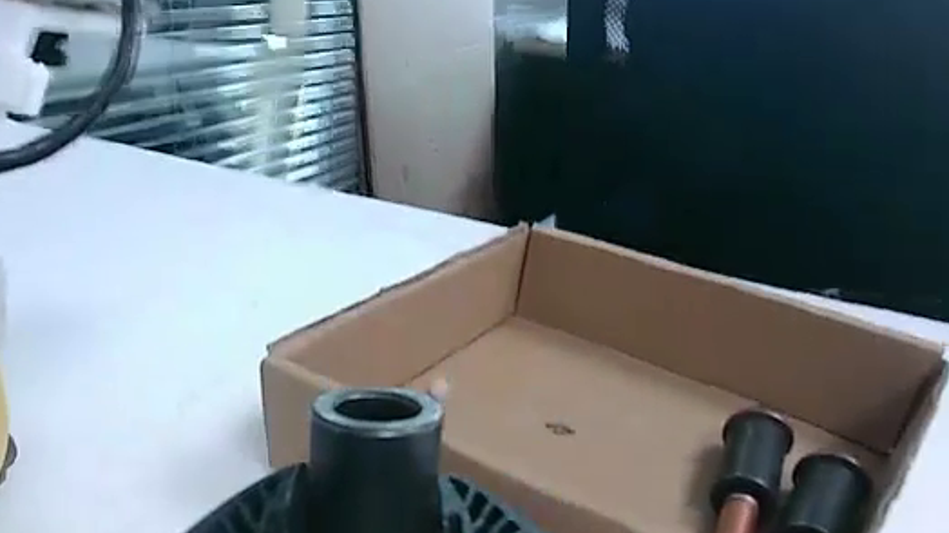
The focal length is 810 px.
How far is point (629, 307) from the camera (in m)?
0.35
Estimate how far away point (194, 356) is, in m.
0.36
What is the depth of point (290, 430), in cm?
24.6
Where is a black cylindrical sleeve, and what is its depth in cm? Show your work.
Location: (377, 436)
Opposite edges: (306, 521), (438, 527)
Size in pixels = sqrt((438 - 306)^2 + (527 - 521)^2) = 132 px
Actual size: about 2.0 cm
Depth = focal length * actual size / size in pixels = 810 * 2.0 / 132 = 12.3 cm
